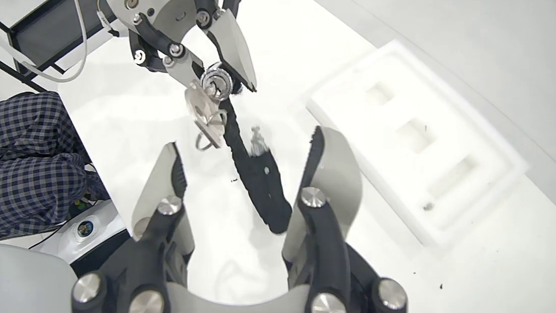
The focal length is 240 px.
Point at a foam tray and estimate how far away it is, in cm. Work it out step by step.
Pixel: (486, 156)
Edge pixels: (356, 64), (483, 213)
Span in the image = √((483 - 356)² + (213 - 64)²) = 196 px
Physical span ≈ 31.0 cm
Distance = focal length × physical span / span in the image = 240 × 31.0 / 196 = 38.0 cm
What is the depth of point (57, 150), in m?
0.696
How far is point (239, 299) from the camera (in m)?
0.376
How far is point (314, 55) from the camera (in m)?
0.493
